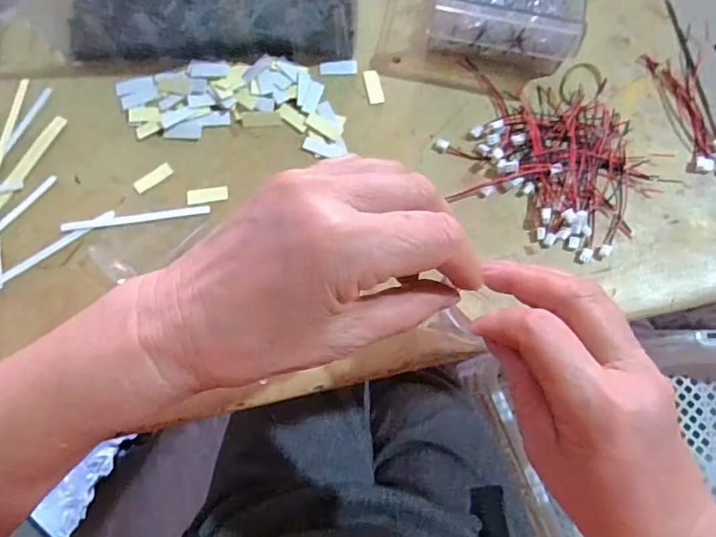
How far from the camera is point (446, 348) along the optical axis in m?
0.324

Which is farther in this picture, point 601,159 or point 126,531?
point 126,531

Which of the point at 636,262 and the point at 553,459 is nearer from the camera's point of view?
the point at 553,459

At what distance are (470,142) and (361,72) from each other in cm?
9.9

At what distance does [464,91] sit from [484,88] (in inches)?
0.59

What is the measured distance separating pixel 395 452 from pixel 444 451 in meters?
0.065

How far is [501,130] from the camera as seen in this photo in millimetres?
354

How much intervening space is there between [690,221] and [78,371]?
0.379 m

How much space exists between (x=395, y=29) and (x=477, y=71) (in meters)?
0.072

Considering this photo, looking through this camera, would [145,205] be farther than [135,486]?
No

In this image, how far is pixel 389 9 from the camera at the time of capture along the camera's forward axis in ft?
1.283

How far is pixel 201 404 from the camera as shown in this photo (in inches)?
12.42

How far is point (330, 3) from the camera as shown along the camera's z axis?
0.365 m

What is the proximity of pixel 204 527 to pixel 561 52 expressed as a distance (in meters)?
0.481

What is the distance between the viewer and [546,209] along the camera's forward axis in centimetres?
33.5

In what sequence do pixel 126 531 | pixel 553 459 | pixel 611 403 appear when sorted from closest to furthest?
pixel 611 403, pixel 553 459, pixel 126 531

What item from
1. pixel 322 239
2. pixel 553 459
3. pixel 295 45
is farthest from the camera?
pixel 295 45

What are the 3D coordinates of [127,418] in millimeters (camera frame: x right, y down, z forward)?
(-86, 56, 187)

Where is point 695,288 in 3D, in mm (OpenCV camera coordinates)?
(226, 13, 334)

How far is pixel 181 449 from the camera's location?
3.265 feet

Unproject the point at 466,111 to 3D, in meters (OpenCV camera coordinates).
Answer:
(0.080, -0.116, 0.370)

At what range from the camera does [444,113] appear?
37.0 cm

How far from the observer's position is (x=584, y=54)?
38.0 cm
